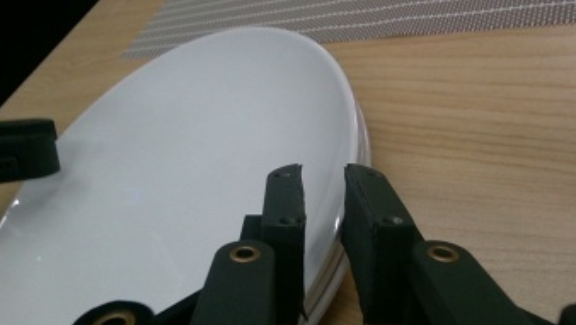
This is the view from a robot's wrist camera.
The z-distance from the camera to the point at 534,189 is 12.1 centimeters.
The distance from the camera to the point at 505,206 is 12.2 centimeters.
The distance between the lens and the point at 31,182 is 22.0 centimeters.
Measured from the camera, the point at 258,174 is 17.8 centimeters away.
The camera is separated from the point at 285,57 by 17.9 centimeters.
